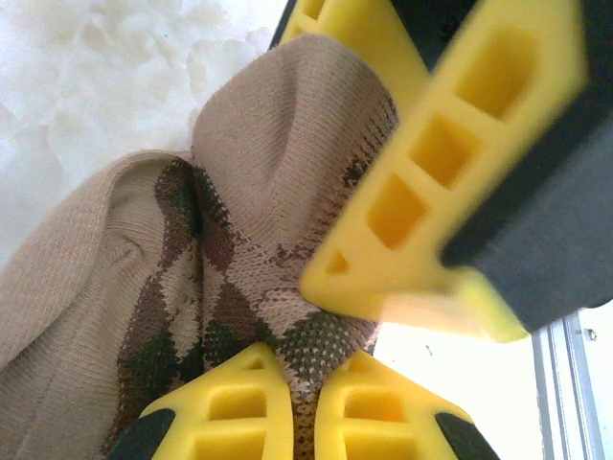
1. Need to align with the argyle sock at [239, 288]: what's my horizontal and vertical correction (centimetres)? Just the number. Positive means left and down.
(1.5, -2.3)
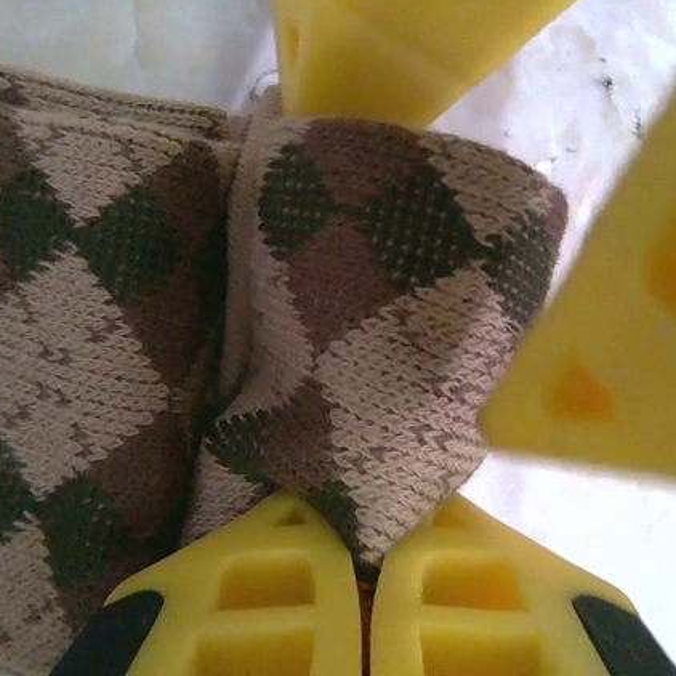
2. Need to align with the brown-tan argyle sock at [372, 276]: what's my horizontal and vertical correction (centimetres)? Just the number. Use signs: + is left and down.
(-0.1, -4.1)
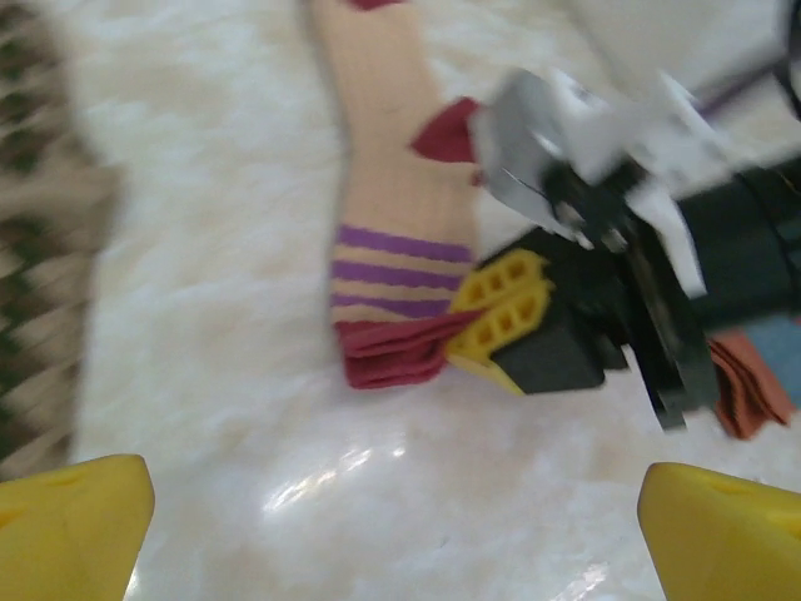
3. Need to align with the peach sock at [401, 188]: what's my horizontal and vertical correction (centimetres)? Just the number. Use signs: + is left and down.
(-0.3, -0.3)
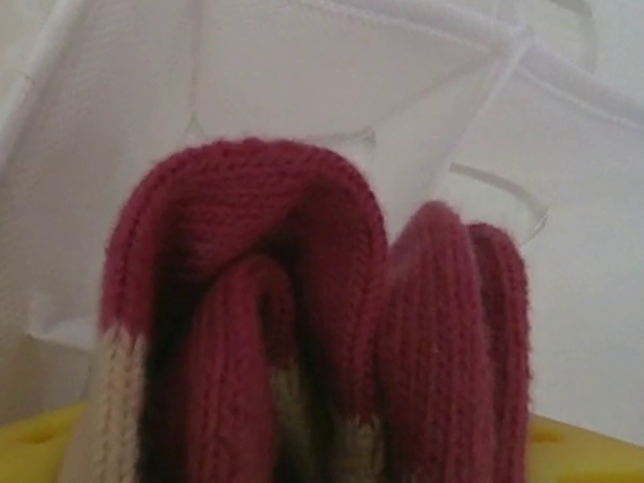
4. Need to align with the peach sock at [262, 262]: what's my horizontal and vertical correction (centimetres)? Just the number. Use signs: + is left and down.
(0.3, -3.1)
